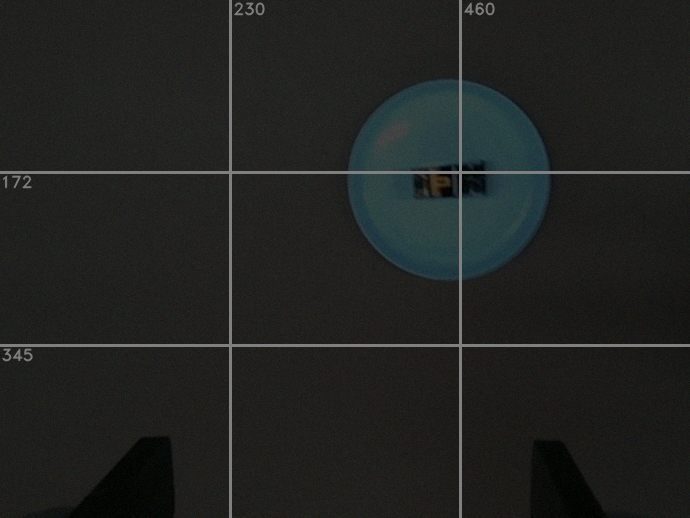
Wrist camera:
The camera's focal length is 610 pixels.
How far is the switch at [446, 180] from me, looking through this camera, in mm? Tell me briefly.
I'd say 542 mm.
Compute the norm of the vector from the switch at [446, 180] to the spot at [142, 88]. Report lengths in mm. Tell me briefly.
That's roughly 316 mm.
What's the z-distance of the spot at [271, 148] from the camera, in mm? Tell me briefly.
About 603 mm from the camera.
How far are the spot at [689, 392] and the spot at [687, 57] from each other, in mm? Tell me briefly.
About 316 mm, straight-line.
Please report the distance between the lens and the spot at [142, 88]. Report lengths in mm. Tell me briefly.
Estimated at 615 mm.
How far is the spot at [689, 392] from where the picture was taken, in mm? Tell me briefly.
The camera is 568 mm from the spot at [689, 392].
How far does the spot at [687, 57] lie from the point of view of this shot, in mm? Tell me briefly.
518 mm or so.
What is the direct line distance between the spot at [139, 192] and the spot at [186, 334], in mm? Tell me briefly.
roughly 154 mm
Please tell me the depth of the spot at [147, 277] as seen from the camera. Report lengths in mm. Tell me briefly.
I'd estimate 649 mm.
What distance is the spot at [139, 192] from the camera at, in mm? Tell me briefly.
Its depth is about 635 mm.
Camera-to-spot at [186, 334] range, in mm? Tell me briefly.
652 mm.
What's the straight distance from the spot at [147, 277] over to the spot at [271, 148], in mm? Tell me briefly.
About 190 mm apart.
